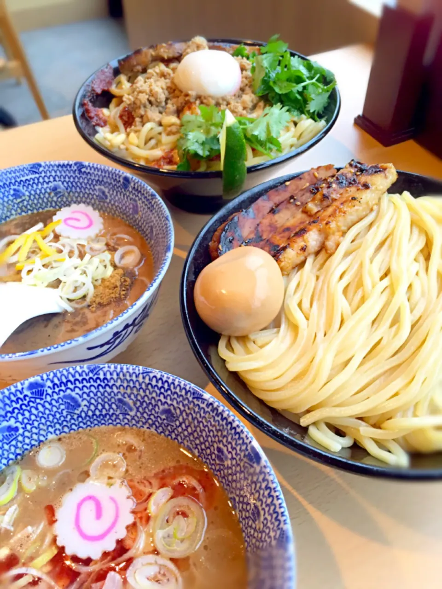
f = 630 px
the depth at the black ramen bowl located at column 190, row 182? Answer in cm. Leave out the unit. 43.6
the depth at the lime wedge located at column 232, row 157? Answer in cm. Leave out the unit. 41.4
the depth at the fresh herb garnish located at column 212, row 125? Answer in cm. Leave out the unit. 45.6
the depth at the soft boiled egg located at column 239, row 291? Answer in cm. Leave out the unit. 34.6
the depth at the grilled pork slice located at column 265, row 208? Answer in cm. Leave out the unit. 40.6
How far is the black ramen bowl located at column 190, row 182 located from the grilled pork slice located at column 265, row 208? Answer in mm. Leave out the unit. 62
